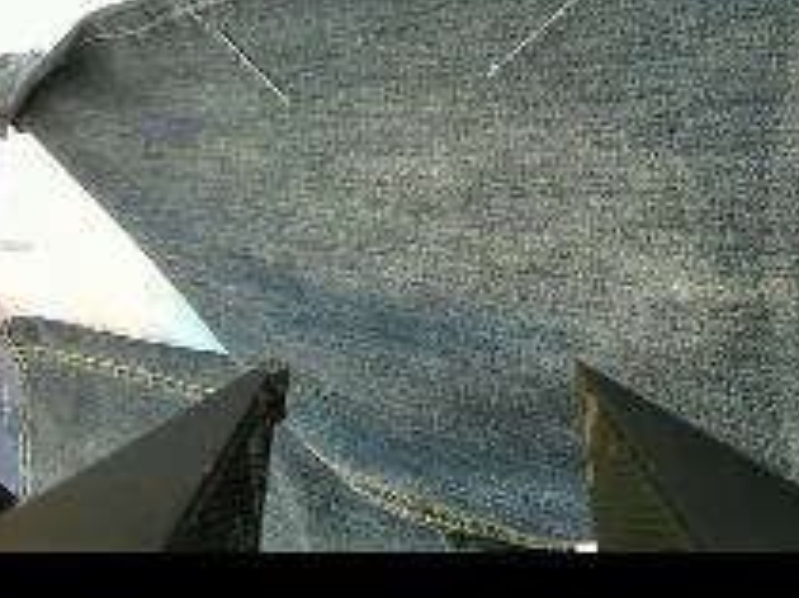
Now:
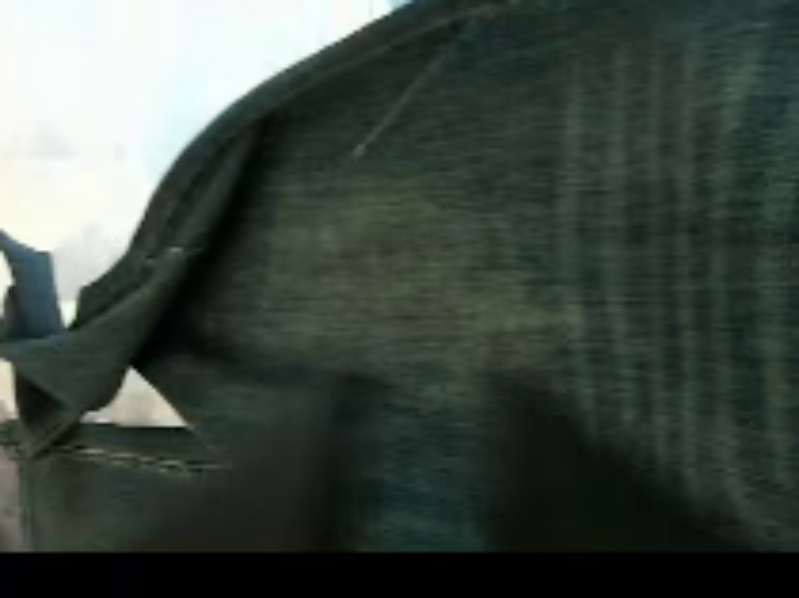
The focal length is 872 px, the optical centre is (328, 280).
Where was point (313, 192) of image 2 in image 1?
[422, 115]
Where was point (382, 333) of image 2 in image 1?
[492, 285]
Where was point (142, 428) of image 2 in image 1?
[178, 351]
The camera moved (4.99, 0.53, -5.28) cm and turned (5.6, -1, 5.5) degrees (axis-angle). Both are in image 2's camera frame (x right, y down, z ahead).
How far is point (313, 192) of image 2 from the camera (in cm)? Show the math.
Match in image 1: (422, 115)
Lens distortion: small
With the camera's turn undone = (422, 115) rotated by (-5.6, 1, -5.5) degrees = (424, 193)
Disparity in x = 424 − 313 = 111 px
Pixels from centre = 424 − 328 = 96 px
Depth = (focal length × move right − pixels from centre × move ahead) ÷ disparity = (872 × 4.99 − 96 × (-5.28)) ÷ 111 = (4351.28 − (-506.88)) ÷ 111 = 4858.16 ÷ 111 = 43.8 cm
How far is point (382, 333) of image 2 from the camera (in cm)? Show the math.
Match in image 1: (492, 285)
Lens distortion: small
With the camera's turn undone = (492, 285) rotated by (-5.6, 1, -5.5) degrees = (512, 354)
Disparity in x = 512 − 382 = 130 px
Pixels from centre = 512 − 328 = 184 px
Depth = (focal length × move right − pixels from centre × move ahead) ÷ disparity = (872 × 4.99 − 184 × (-5.28)) ÷ 130 = (4351.28 − (-971.52)) ÷ 130 = 5322.8 ÷ 130 = 40.9 cm
